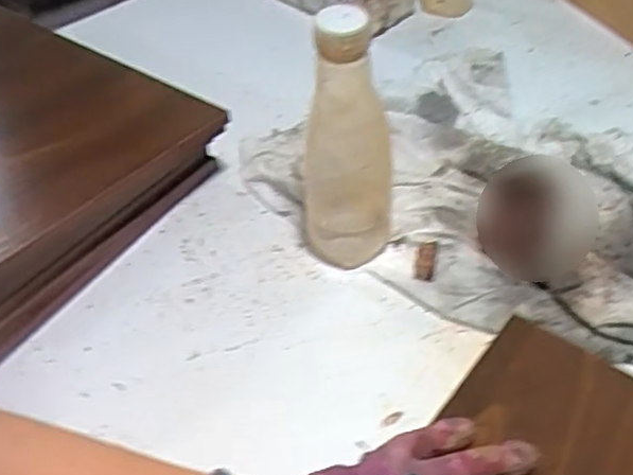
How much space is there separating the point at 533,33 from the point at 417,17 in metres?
0.166

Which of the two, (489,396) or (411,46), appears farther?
(411,46)

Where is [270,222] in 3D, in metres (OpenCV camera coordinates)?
(-0.045, -0.015, 0.689)

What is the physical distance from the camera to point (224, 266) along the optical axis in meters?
0.649

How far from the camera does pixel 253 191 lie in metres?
0.722

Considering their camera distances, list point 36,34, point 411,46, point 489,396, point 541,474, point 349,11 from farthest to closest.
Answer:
point 411,46
point 36,34
point 349,11
point 489,396
point 541,474

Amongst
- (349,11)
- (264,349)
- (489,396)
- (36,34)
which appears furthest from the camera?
(36,34)

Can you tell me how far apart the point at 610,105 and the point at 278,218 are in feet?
1.360

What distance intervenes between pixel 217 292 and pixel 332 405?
159mm

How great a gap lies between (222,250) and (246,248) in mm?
23

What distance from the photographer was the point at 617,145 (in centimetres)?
71.2

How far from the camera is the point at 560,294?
0.564 metres

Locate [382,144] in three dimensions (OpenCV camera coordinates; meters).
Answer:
(0.057, -0.080, 0.588)

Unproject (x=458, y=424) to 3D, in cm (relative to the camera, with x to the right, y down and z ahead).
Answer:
(8.6, 11.3, 41.0)

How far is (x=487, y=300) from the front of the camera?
578 mm

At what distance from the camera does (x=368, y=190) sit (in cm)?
64.1

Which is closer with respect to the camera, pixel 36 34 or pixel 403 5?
pixel 36 34

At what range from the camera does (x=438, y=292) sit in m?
0.590

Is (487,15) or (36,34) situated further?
(487,15)

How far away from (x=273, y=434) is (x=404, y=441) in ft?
0.488

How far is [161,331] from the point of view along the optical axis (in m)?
0.595

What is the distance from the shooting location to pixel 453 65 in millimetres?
867

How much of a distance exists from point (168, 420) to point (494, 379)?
0.806 ft
